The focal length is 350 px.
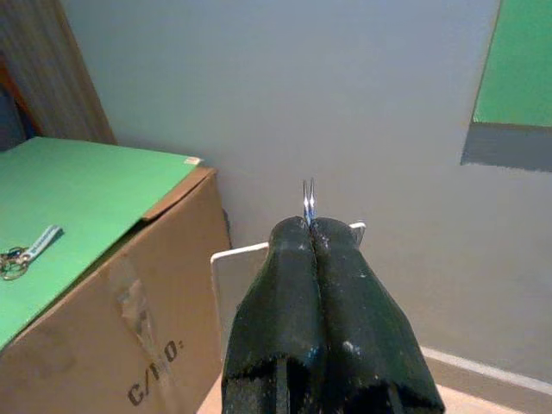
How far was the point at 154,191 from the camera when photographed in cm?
54.7

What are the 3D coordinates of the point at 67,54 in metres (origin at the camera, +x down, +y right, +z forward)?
(-0.361, -0.504, 0.827)

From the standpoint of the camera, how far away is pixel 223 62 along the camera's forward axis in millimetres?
534

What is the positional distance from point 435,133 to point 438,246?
0.20 m

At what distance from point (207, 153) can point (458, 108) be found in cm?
41.8

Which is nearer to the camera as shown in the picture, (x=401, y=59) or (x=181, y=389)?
(x=401, y=59)

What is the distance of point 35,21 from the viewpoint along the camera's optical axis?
2.651ft

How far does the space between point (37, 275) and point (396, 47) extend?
1.673 feet

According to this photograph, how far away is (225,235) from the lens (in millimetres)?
676

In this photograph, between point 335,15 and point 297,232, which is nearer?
point 297,232

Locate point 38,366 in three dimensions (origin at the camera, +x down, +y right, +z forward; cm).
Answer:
(17.1, -25.8, 37.3)

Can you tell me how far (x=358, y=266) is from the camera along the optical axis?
72mm

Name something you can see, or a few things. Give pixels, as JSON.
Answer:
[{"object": "clear tag", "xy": [308, 204]}]

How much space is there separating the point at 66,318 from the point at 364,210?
0.44 m

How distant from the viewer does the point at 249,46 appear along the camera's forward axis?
50.2cm

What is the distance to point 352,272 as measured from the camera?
69 millimetres

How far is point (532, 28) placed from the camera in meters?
0.36

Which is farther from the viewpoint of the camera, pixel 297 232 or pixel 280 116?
pixel 280 116
